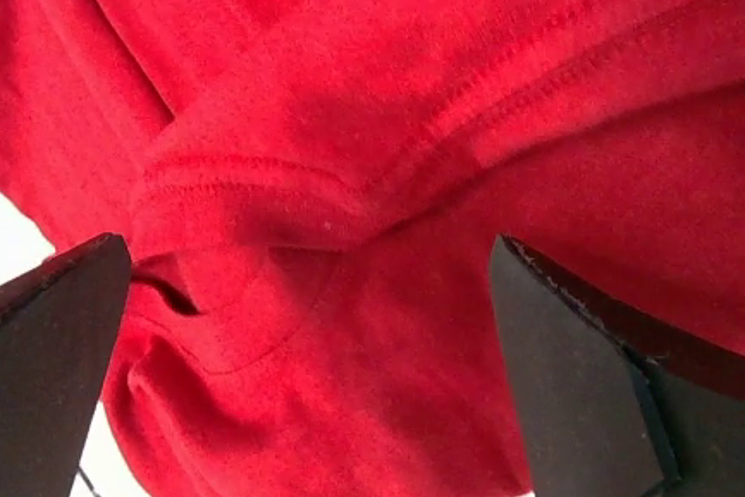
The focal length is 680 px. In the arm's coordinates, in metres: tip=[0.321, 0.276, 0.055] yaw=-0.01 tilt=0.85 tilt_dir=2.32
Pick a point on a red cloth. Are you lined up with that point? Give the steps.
Red cloth: pixel (312, 21)
Spot straight below the gripper: (367, 220)
Gap right in the image ≈ -0.010 m
Gap up in the image ≈ 0.048 m
Image right, in the arm's axes = (cos(yaw), sin(yaw)) = (cos(-0.01), sin(-0.01)) = (1.000, -0.010)
Image up, in the arm's axes = (-sin(yaw), cos(yaw)) = (0.010, 1.000)
Move = gap right × image right + gap up × image up = -0.010 × (1.000, -0.010) + 0.048 × (0.010, 1.000) = (-0.010, 0.048) m
New position = tip + move = (0.321, 0.276) + (-0.010, 0.048) = (0.311, 0.324) m
Length of the move = √((-0.010)² + 0.048²) = 0.049 m
Lined up (within 0.02 m)? 0.049 ≥ 0.02, so no
